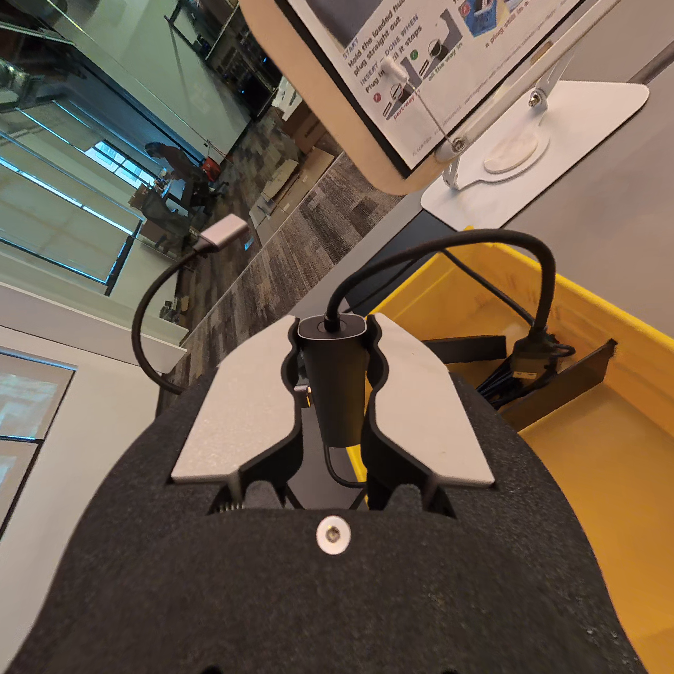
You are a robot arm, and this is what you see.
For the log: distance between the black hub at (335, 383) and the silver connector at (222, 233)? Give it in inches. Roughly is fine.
5 in
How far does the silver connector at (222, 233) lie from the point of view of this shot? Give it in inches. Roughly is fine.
8 in
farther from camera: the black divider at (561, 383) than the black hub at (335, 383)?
yes
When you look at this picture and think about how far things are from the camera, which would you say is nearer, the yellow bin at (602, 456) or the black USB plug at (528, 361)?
the black USB plug
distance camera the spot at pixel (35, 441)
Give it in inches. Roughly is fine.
80 in
